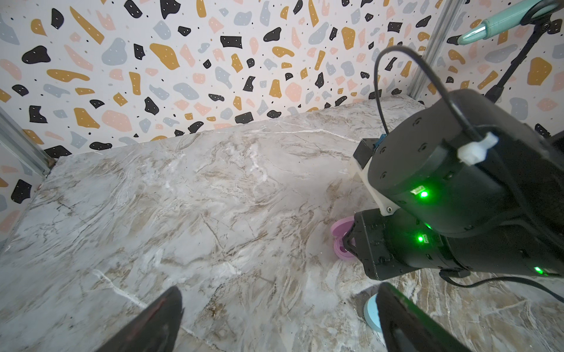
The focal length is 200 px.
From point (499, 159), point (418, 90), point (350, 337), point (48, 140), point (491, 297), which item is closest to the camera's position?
point (499, 159)

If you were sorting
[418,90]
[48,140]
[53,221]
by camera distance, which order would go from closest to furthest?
[53,221], [48,140], [418,90]

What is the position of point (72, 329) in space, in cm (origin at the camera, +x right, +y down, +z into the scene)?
(-28.0, 18.2, 26.5)

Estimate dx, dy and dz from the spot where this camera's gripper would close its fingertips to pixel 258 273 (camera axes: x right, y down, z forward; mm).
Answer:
(-31, 80, 220)

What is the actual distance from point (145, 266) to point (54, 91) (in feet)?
1.436

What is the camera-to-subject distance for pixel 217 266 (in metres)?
0.323

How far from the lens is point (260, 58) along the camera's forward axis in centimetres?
53.8

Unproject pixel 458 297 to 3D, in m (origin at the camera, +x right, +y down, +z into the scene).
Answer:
(0.267, 0.155, 0.291)

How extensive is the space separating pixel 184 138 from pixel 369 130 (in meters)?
0.541

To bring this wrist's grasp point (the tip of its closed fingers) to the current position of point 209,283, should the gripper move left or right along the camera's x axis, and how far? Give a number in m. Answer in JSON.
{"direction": "left", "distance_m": 0.105}

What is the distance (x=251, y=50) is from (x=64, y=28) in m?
0.371

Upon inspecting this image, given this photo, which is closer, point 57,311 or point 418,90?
point 57,311

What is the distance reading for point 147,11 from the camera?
0.408 m

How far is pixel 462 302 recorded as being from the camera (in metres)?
0.287

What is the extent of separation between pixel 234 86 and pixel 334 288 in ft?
1.739

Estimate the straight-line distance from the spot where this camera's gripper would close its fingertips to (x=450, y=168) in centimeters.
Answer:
10.6

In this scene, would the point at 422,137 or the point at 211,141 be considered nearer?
the point at 422,137

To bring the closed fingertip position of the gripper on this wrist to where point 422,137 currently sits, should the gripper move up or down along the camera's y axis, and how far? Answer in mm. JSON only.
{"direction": "up", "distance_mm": 77}

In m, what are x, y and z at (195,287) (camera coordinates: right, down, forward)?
(-0.127, 0.145, 0.301)

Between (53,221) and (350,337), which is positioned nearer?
(350,337)

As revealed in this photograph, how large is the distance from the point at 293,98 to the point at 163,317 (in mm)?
656

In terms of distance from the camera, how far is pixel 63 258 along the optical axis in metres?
0.331

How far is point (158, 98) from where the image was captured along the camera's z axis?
0.514m

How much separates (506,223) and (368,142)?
156 mm

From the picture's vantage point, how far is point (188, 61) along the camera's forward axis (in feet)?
1.596

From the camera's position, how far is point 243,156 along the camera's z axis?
50.8cm

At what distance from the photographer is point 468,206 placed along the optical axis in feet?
0.340
